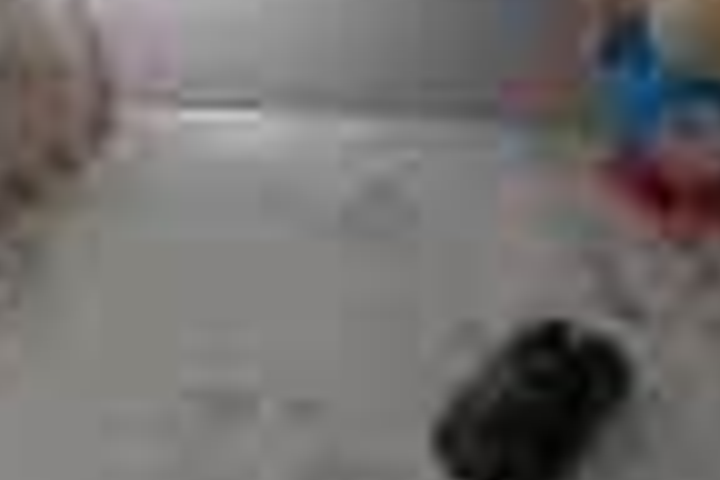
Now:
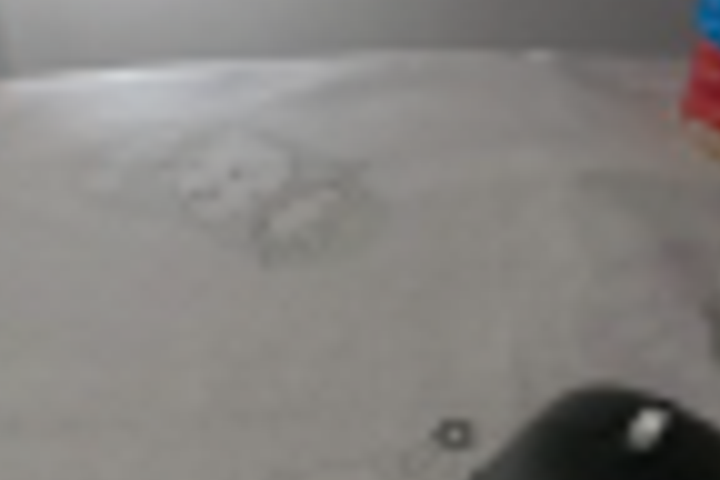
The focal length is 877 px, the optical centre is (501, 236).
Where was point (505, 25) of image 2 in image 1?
[468, 94]
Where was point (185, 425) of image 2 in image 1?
[326, 325]
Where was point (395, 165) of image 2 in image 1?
[424, 194]
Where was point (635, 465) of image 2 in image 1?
[571, 349]
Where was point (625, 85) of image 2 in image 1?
[562, 154]
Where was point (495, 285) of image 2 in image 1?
[488, 265]
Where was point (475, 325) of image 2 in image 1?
[478, 285]
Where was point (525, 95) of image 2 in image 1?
[499, 156]
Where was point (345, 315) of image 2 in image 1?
[407, 275]
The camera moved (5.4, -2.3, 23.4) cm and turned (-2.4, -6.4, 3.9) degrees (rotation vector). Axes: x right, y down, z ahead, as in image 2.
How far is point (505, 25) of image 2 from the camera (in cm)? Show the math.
Match in image 1: (468, 94)
Lens distortion: small
With the camera's turn undone = (468, 94) rotated by (2.4, 6.4, -3.9) degrees = (555, 55)
Parallax in x = 555 − 505 = 50 px
Pixels from centre = 555 − 501 = 54 px
Depth = (focal length × move right − pixels from centre × move ahead) ÷ parallax = (877 × 5.4 − 54 × 23.4) ÷ 50 = (4735.8 − 1263.6) ÷ 50 = 3472.2 ÷ 50 = 69.4 cm
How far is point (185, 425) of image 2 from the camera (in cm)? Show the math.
Match in image 1: (326, 325)
Lens distortion: too large to triangulate
Depth ≈ 24.3 cm
